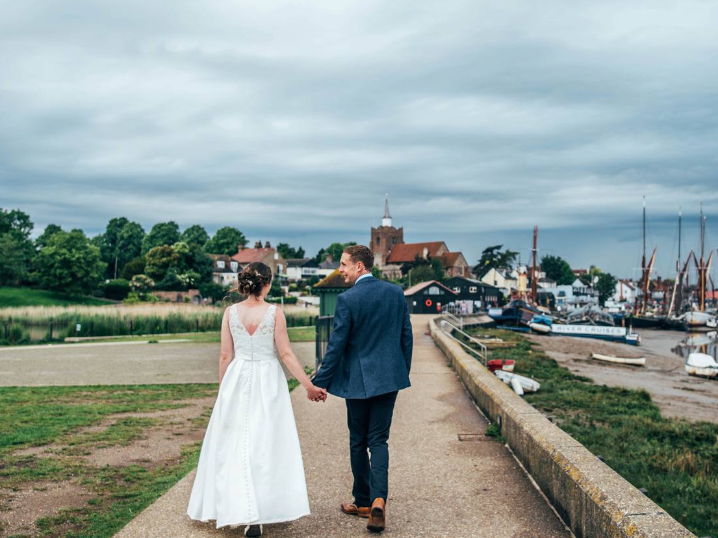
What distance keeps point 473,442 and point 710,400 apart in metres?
19.5

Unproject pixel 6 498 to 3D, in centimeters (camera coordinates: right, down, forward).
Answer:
(-310, 203, 676)

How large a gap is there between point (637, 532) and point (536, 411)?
4.29 meters

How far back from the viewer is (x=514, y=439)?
7790 millimetres

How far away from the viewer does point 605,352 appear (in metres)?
45.1

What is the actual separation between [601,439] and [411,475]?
5.88 m

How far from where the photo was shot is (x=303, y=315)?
46.2m

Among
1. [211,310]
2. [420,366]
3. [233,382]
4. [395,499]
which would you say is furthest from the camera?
[211,310]

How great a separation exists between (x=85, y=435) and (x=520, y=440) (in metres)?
5.90

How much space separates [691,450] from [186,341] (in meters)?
23.8

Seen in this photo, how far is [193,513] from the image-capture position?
5.25m

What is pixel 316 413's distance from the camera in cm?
1079

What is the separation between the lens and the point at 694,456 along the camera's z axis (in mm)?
10852

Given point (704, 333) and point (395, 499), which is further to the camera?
point (704, 333)

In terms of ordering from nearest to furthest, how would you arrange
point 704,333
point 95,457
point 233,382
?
point 233,382, point 95,457, point 704,333

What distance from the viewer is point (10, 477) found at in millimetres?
7607

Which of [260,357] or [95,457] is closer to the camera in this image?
[260,357]

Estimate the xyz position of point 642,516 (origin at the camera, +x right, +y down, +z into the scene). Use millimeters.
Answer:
(1691, 1468, 4128)

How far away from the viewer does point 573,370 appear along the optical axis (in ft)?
99.0

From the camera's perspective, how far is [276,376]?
205 inches

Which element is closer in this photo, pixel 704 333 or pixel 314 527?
pixel 314 527

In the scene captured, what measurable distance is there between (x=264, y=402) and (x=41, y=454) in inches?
192

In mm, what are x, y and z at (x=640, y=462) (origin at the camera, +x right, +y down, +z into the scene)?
(4121, 2828, 10102)
